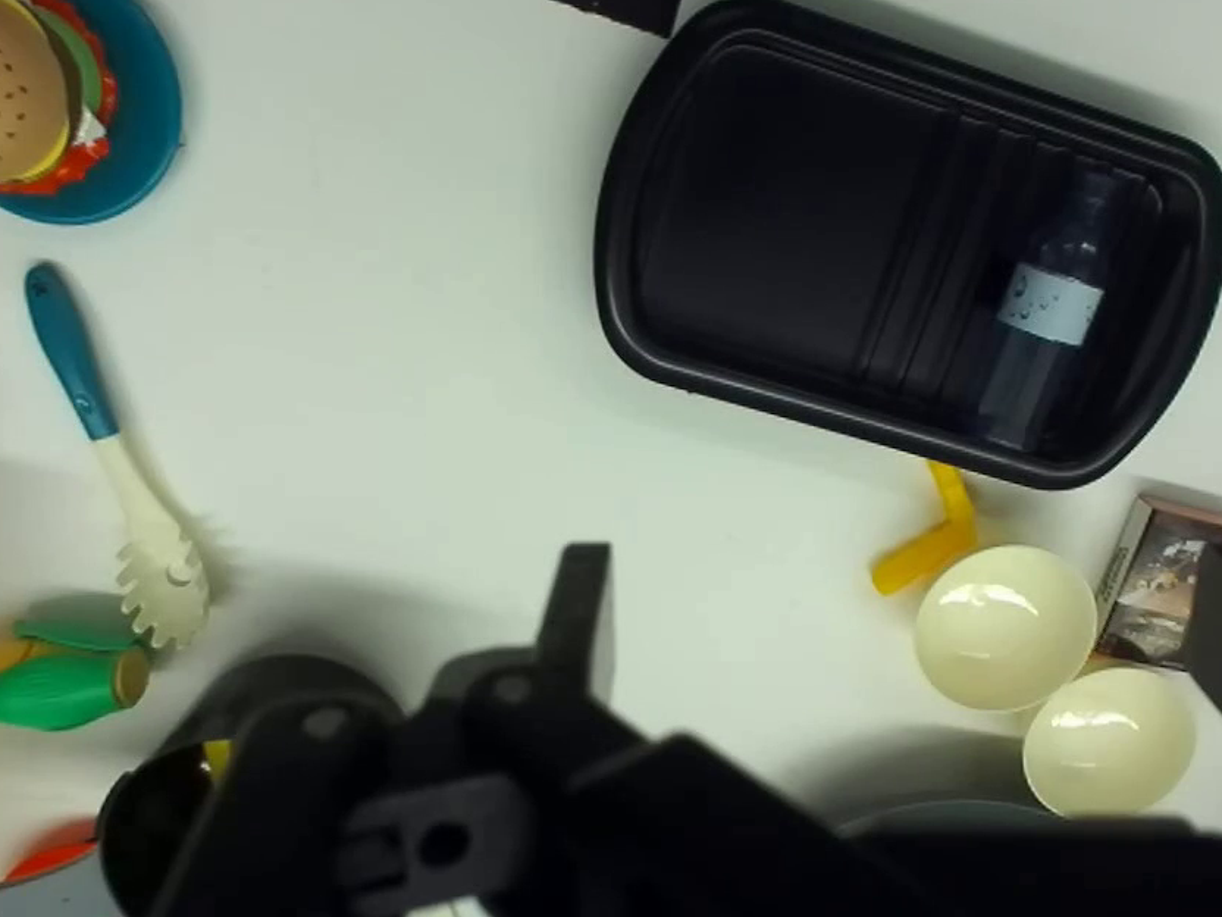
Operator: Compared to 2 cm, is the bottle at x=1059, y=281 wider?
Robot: yep
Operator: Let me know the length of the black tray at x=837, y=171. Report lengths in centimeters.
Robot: 25.4 cm
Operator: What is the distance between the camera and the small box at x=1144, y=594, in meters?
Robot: 0.494 m
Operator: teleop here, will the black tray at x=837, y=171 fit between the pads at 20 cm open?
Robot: yep
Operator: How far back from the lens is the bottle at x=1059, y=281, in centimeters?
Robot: 43.1 cm
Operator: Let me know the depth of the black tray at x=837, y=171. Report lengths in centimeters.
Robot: 44.7 cm
